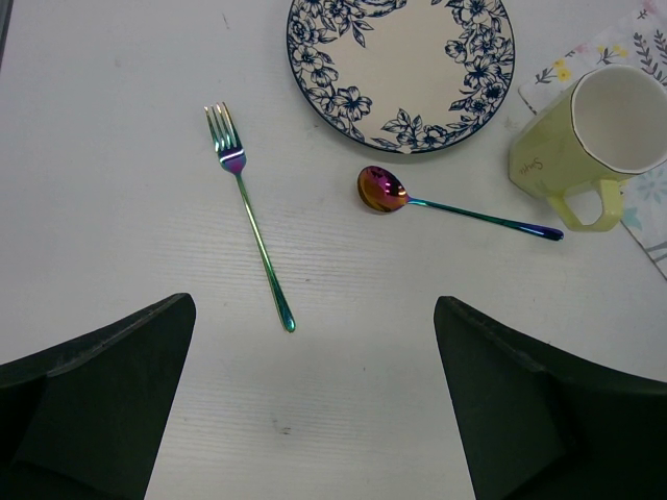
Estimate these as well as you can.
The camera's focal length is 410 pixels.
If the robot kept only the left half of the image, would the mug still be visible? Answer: no
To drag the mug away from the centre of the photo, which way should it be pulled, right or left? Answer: right
